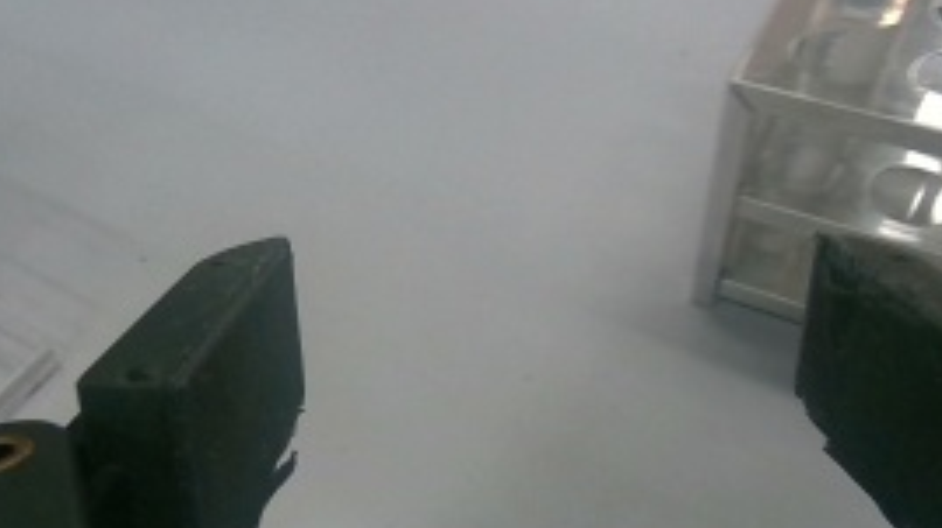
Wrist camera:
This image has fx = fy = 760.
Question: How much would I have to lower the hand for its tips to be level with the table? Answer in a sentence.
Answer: I'd estimate 75 millimetres.

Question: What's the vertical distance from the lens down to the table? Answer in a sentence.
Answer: It's 167 millimetres up.

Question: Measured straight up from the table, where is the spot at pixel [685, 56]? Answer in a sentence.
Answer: Its height is 0 millimetres.

